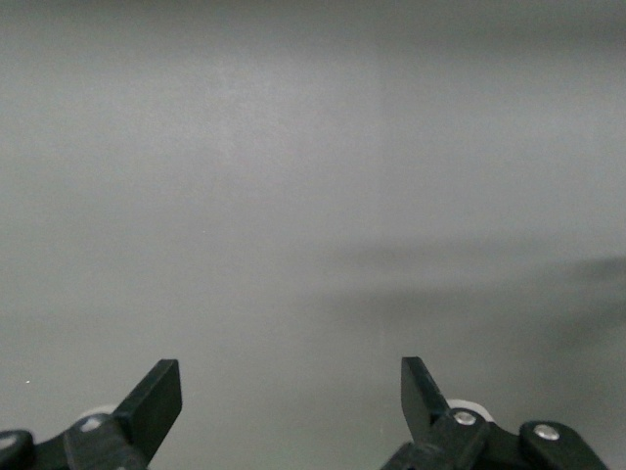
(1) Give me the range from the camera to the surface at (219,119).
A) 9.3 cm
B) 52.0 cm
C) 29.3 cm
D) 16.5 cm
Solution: B
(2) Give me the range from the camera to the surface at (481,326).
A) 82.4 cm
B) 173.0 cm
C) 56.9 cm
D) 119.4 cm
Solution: C
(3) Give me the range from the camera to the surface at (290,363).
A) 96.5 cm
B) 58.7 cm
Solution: B
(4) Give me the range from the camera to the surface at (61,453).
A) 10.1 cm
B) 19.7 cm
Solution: A
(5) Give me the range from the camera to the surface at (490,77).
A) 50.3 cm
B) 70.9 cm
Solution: A
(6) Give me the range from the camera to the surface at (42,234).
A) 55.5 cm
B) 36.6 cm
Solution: A
